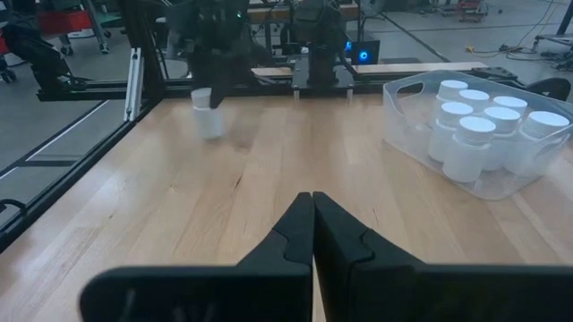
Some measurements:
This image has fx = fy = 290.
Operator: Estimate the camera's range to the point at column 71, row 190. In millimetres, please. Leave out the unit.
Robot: 384
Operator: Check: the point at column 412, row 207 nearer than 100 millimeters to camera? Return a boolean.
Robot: false
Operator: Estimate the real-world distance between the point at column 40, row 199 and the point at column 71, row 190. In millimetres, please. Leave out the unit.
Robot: 32
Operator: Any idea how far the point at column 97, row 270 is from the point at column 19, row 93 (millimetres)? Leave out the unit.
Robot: 3729
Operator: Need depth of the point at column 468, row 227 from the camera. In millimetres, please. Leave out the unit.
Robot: 296
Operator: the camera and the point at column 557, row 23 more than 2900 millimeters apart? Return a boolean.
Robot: true
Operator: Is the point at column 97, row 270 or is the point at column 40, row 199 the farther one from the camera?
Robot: point at column 40, row 199
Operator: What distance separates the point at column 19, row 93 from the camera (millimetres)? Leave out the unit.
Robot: 2924
